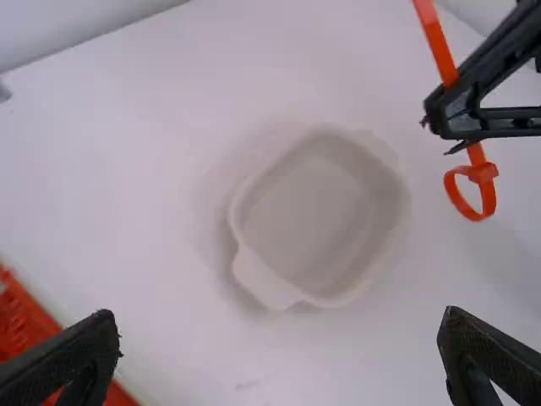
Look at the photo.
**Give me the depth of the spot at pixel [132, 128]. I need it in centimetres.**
~34.5 centimetres

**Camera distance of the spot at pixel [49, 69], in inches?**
~13.8 inches

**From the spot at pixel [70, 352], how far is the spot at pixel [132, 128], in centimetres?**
~31.4 centimetres

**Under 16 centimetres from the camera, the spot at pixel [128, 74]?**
no

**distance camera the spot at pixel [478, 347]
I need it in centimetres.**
~7.6 centimetres

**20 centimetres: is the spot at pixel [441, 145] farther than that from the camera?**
yes

